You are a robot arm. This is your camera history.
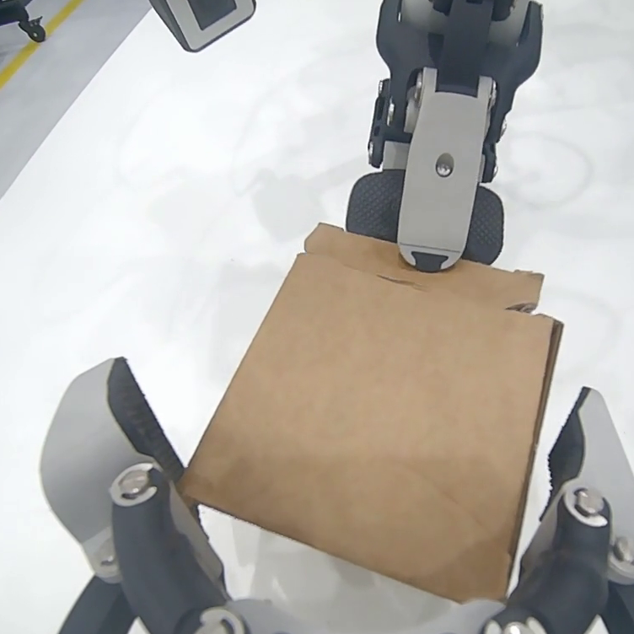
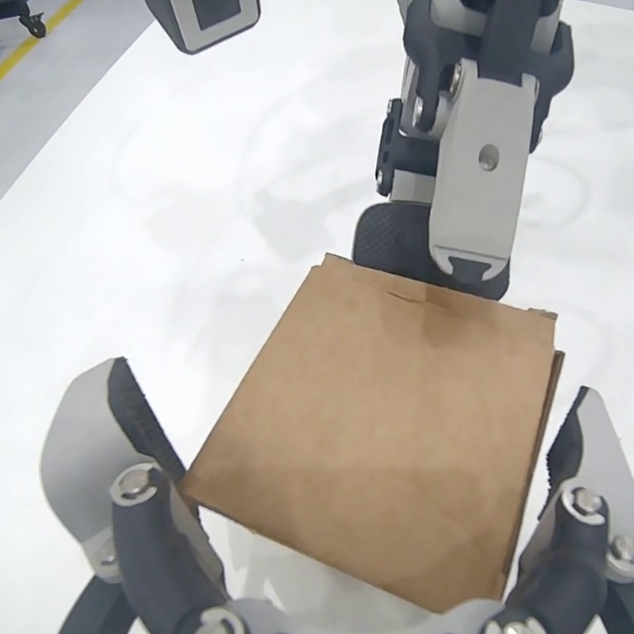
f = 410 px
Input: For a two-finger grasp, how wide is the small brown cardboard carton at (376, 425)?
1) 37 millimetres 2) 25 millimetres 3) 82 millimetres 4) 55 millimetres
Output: 3)
